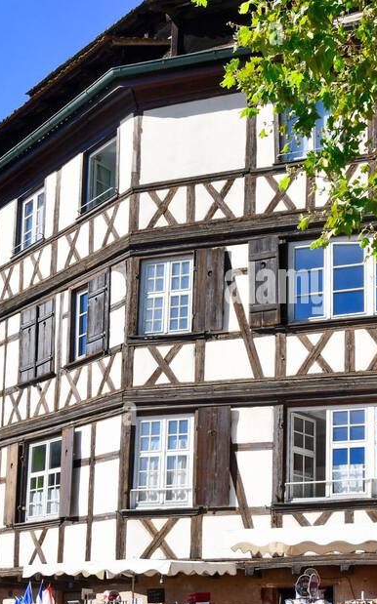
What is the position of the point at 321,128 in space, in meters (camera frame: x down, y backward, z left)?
(-2.84, -17.17, -2.18)

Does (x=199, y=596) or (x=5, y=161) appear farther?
(x=5, y=161)

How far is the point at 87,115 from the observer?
20143 millimetres

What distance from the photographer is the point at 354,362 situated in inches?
630

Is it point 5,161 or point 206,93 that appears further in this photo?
point 5,161

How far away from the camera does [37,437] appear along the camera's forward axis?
20.8m

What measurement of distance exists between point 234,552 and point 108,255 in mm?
5994

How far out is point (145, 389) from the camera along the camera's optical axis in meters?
17.6

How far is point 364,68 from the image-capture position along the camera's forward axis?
9249mm

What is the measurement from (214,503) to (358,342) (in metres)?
3.40

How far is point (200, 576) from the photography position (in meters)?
16.3

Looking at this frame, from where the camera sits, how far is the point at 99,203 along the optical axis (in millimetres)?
20201

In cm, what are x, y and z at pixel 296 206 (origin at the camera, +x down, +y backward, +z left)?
(-156, -1706, -176)

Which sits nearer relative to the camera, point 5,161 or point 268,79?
point 268,79

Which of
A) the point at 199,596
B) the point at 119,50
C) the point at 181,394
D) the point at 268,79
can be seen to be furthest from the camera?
the point at 119,50

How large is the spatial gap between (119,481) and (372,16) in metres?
10.1

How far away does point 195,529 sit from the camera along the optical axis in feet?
54.3

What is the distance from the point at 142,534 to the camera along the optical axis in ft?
56.1

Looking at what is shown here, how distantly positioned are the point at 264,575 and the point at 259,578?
10cm

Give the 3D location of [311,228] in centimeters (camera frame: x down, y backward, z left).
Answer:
(-118, -1683, -197)

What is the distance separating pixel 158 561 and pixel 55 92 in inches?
447

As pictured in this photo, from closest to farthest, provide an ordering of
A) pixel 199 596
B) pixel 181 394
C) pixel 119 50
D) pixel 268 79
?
pixel 268 79 → pixel 199 596 → pixel 181 394 → pixel 119 50

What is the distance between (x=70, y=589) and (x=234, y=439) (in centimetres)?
483
